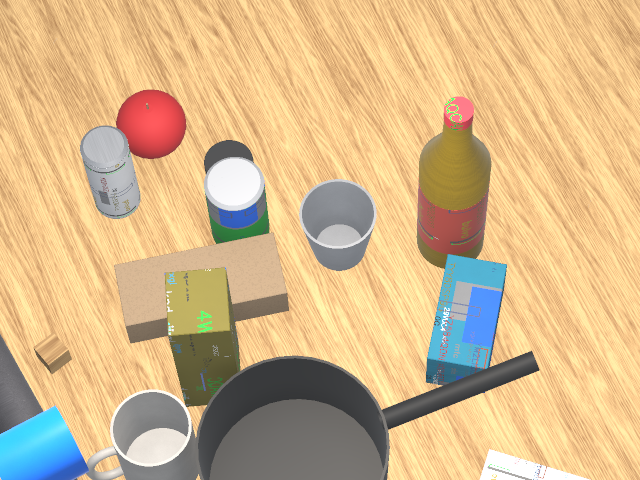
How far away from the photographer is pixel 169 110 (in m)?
2.304

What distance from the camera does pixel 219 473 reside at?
218.2 cm

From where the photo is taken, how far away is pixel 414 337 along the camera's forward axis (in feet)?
7.378

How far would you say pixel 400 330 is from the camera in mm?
2253

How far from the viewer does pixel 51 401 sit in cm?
222.8

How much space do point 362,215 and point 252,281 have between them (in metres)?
0.148

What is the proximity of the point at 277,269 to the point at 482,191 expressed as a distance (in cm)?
25.3

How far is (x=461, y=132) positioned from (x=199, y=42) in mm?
492

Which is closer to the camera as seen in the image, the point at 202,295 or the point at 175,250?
the point at 202,295

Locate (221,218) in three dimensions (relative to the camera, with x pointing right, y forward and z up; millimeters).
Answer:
(-108, 2216, 24)

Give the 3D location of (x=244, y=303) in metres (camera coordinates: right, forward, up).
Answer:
(-0.083, 2.223, -0.070)

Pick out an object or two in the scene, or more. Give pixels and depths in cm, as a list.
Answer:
- mug (150, 440): 220.1 cm

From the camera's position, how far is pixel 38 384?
7.340 ft

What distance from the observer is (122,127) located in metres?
2.307

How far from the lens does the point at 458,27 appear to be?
7.940 ft

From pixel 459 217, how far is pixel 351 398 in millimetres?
225

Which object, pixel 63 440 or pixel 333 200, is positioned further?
pixel 333 200

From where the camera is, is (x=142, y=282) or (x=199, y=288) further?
(x=142, y=282)
